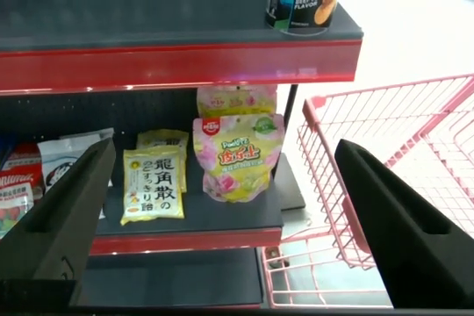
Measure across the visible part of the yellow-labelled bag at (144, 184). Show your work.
True span: about 12.3 cm
Endpoints: (124, 186), (179, 183)
Apparent span = sqrt((179 - 124)^2 + (186 - 183)^2) = 55 px
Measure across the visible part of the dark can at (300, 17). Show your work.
True span: about 6.0 cm
Endpoints: (266, 17), (331, 17)
Apparent span = 331 - 266 = 65 px
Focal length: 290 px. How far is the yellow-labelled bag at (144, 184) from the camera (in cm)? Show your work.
Distance = focal length * true span / apparent span = 290 * 12.3 / 55 = 64.9 cm
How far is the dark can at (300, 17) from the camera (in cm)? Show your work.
Distance = focal length * true span / apparent span = 290 * 6.0 / 65 = 26.8 cm
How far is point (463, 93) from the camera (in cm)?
60.7
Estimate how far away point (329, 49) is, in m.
0.278
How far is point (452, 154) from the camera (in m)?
0.690
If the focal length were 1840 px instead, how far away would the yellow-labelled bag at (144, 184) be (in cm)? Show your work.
Distance = focal length * true span / apparent span = 1840 * 12.3 / 55 = 411.5 cm
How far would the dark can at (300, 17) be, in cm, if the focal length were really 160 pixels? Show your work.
Distance = focal length * true span / apparent span = 160 * 6.0 / 65 = 14.8 cm
